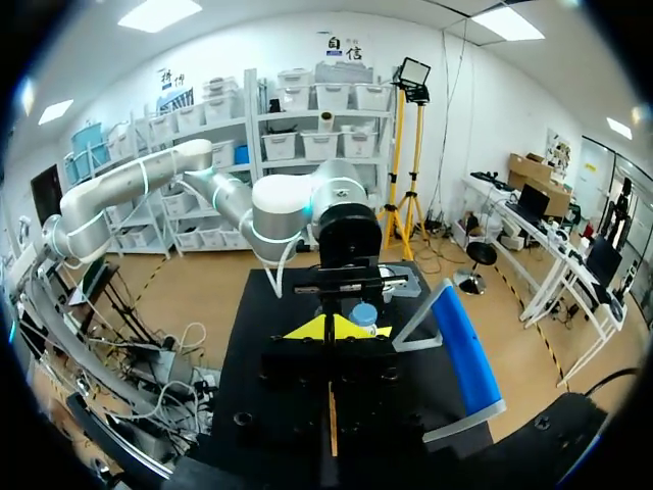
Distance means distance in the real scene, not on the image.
dist the spot at [213, 239] to the spot at [298, 278]:
5.4 feet.
direct distance the spot at [483, 290]–the spot at [485, 106]:
7.5 feet.
measured depth of the spot at [213, 239]:
6.7 feet.
the spot at [178, 240] z distance from camera:
6.7 feet.
